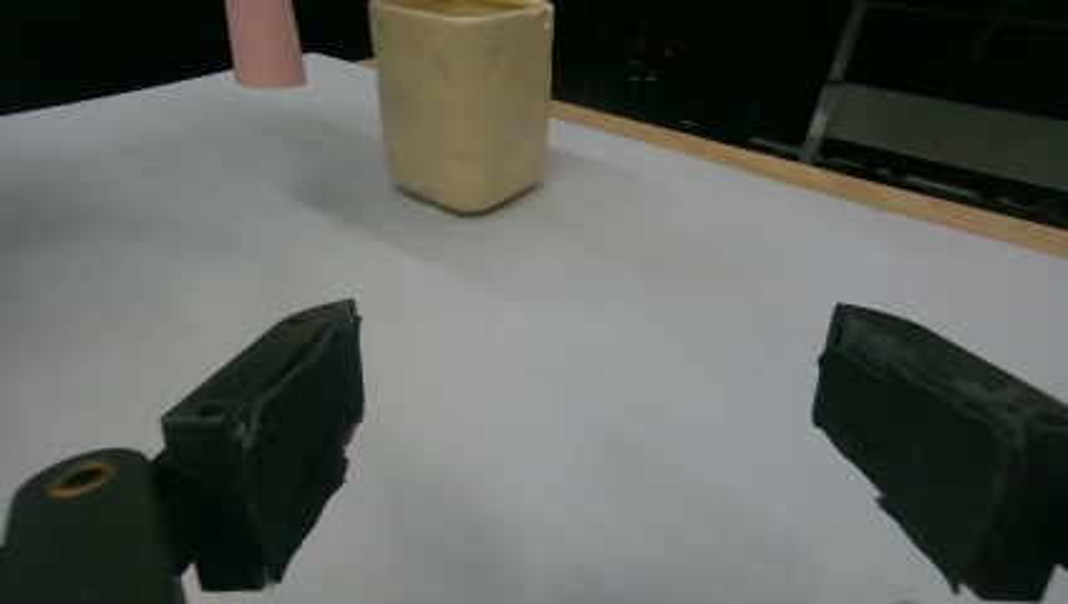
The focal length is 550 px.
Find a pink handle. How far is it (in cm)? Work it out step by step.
Location: (265, 39)
Edges: (233, 47), (298, 38)
Size in pixels = sqrt((298 - 233)^2 + (47 - 38)^2) = 66 px
True size: about 2.8 cm
Depth = focal length * true size / size in pixels = 550 * 2.8 / 66 = 23.3 cm
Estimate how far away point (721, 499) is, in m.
0.184
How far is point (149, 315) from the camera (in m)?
0.251
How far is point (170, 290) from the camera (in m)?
0.267
